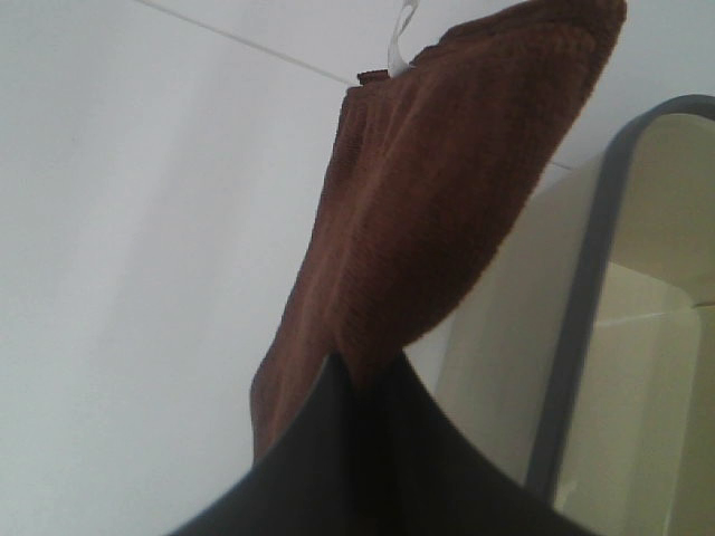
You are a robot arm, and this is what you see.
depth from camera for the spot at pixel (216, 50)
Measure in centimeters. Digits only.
45.0
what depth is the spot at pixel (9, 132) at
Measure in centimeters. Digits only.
40.9
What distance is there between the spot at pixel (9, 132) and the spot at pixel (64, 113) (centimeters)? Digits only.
3.9
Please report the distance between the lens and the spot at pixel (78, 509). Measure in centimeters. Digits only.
37.3
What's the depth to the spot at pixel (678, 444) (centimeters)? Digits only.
46.2
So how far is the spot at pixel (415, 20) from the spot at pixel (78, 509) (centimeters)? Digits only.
45.4
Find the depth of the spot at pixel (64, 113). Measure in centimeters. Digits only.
41.9
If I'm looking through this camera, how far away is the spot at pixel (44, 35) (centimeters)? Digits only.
42.7
